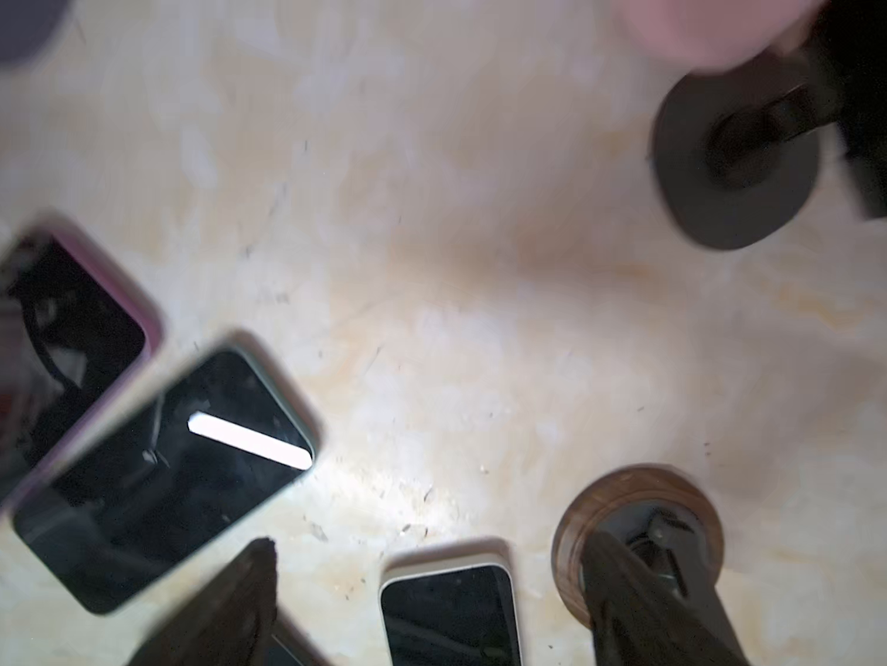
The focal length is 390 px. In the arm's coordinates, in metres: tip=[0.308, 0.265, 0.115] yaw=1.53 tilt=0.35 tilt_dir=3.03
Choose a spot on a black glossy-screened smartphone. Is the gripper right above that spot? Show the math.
Black glossy-screened smartphone: at (207, 452)
Where the gripper would land: (420, 421)
Offset right in the image ≈ -0.105 m
Offset up in the image ≈ -0.012 m
Image right, in the arm's axes = (cos(yaw), sin(yaw)) = (cos(1.53), sin(1.53)) = (0.041, 0.999)
Image up, in the arm's axes = (-sin(yaw), cos(yaw)) = (-0.999, 0.041)
Move = offset right × image right + offset up × image up = -0.105 × (0.041, 0.999) + (-0.012) × (-0.999, 0.041) = (0.008, -0.105) m
Target = tip + move = (0.308, 0.265) + (0.008, -0.105) = (0.316, 0.160) m
Distance to move = √(0.008² + (-0.105)²) = 0.105 m
Lined up (within 0.02 m)? 0.105 ≥ 0.02, so no
